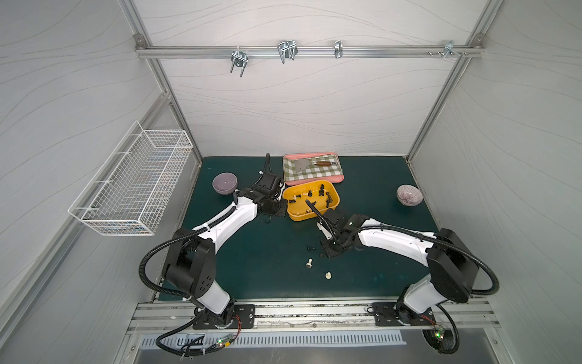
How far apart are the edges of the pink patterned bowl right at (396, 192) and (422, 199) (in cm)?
11.5
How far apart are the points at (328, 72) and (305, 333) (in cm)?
96.1
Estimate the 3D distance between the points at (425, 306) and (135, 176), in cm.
95.3
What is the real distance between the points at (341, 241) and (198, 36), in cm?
85.9
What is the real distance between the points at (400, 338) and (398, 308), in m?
0.11
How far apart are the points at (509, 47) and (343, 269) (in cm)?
92.9
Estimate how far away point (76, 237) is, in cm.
53.3
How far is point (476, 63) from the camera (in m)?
0.83
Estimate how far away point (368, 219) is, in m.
0.62
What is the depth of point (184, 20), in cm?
77.3
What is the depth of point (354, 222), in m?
0.63
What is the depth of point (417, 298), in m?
0.60
